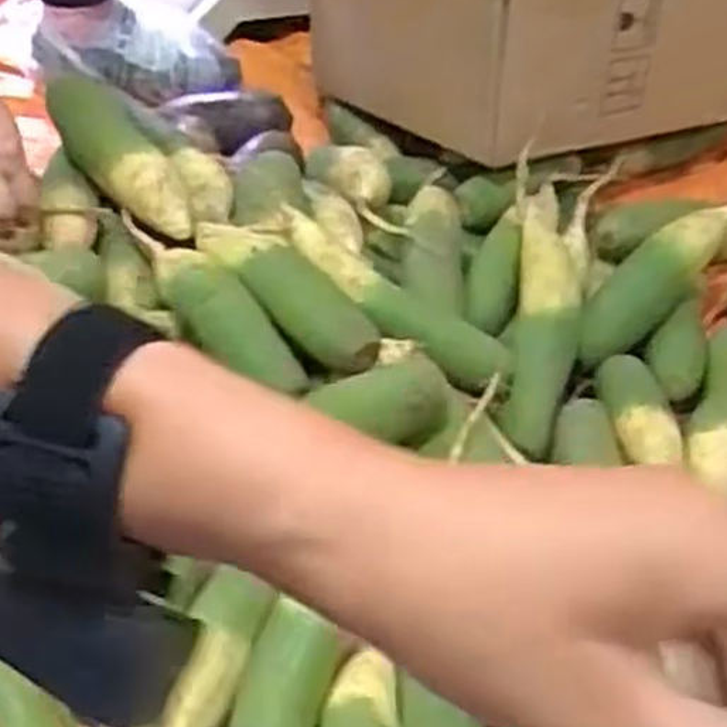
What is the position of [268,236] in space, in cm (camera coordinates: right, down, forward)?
(-8.2, -10.9, 96.1)

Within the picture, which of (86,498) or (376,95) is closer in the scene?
(86,498)

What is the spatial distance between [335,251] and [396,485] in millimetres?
701

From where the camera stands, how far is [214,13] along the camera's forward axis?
1492mm

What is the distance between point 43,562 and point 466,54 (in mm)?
905

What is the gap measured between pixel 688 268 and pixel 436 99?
33.7 cm

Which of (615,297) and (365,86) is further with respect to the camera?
(365,86)

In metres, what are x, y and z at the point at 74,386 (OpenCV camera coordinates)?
(-0.065, 0.005, 0.251)

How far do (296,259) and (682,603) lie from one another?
751 mm

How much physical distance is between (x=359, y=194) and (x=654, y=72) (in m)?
0.331

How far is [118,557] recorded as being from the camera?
0.869 feet

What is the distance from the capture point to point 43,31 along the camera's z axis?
4.437 ft

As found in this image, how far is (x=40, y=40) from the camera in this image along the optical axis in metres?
1.353

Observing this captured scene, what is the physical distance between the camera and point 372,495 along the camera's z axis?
0.239 metres

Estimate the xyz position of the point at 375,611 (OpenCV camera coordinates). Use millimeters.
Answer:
(3, 52, 229)

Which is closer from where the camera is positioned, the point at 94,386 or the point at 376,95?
the point at 94,386

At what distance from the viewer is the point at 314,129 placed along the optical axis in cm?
135.6

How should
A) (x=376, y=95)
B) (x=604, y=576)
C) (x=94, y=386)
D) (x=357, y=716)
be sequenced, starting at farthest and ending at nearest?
(x=376, y=95) > (x=357, y=716) > (x=94, y=386) > (x=604, y=576)

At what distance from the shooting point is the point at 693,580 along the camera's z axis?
0.215 m

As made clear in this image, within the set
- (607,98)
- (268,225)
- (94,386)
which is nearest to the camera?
(94,386)

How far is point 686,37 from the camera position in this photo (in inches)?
44.12

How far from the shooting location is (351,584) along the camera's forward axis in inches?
9.09

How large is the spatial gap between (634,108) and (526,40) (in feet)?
0.605
